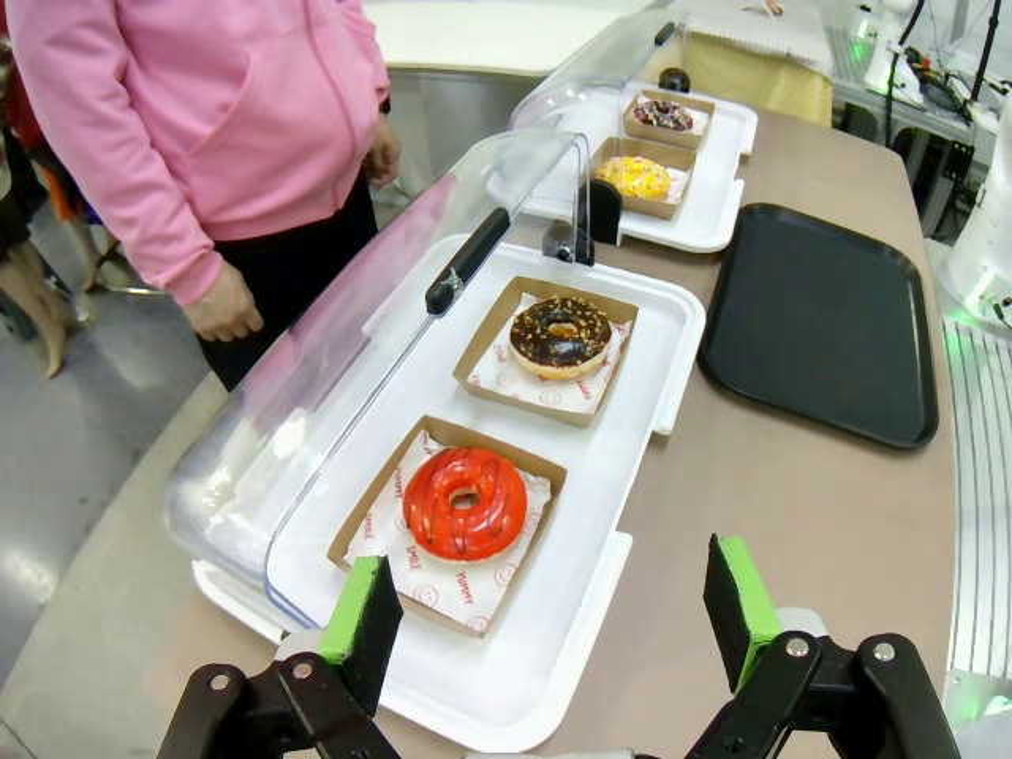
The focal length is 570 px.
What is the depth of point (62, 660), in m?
1.178
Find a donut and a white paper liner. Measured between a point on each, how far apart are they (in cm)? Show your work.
Donut: at (459, 530), depth ≈ 39.9 cm
White paper liner: at (465, 592), depth ≈ 40.3 cm
Difference across the image ≈ 4.9 cm
Depth difference = 40.3 − 39.9 = 0.4 cm
Distance = √(difference across the image² + depth difference²) = √(4.9² + 0.4²) = 4.9 cm
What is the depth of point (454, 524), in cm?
40.3
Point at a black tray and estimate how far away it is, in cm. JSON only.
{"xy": [816, 324], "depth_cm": 56.2}
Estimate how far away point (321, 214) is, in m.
0.747
